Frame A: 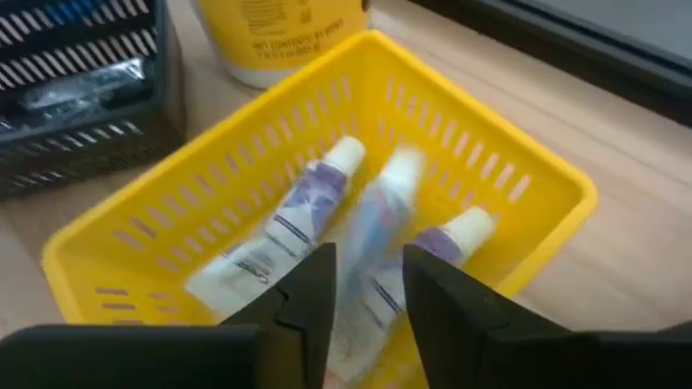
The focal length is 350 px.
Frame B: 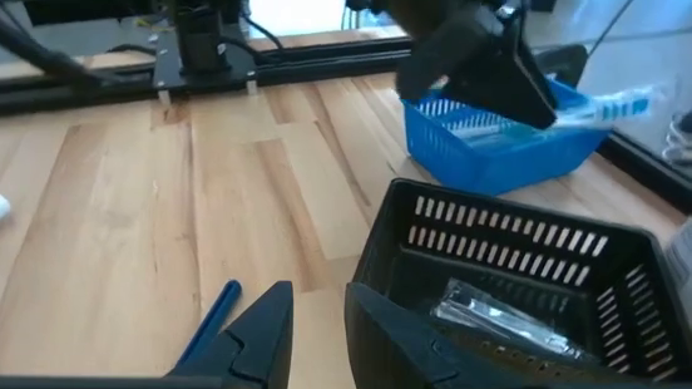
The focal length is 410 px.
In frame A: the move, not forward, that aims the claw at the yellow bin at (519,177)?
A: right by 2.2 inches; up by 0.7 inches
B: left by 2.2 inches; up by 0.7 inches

A: right by 2.2 inches; up by 0.7 inches

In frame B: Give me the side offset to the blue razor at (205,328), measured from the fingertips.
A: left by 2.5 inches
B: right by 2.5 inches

A: left by 2.5 inches

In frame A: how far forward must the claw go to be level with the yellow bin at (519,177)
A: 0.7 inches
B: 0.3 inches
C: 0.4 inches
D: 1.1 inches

D: 1.1 inches

